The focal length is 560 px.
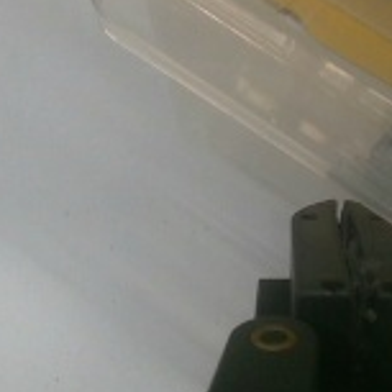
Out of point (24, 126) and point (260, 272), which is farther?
point (24, 126)

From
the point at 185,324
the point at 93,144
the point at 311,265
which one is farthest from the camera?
the point at 93,144

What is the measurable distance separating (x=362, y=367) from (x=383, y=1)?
14.2 centimetres

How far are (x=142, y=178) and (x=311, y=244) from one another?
10.6 cm

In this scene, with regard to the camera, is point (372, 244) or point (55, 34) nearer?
point (372, 244)

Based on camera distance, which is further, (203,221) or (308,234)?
(203,221)

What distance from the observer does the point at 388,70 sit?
0.183m

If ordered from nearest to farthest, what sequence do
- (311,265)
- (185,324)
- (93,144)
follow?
(311,265) → (185,324) → (93,144)

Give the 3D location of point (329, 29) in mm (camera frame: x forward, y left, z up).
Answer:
(189, -46, 57)

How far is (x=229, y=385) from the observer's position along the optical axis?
63 mm

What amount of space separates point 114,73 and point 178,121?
0.030m

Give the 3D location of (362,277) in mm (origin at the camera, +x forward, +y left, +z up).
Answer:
(82, -26, -13)

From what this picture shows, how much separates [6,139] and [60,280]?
53 mm

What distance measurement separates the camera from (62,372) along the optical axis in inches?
6.85

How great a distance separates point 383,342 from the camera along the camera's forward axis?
0.075 meters

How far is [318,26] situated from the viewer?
19.3 cm

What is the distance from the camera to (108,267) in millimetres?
184

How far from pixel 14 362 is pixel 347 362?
129mm

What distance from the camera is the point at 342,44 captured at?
191 mm

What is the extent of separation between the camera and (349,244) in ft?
0.322

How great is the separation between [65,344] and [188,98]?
92 mm

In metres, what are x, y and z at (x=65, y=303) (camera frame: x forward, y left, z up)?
(0.181, 0.040, -0.034)

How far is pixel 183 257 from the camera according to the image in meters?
0.183
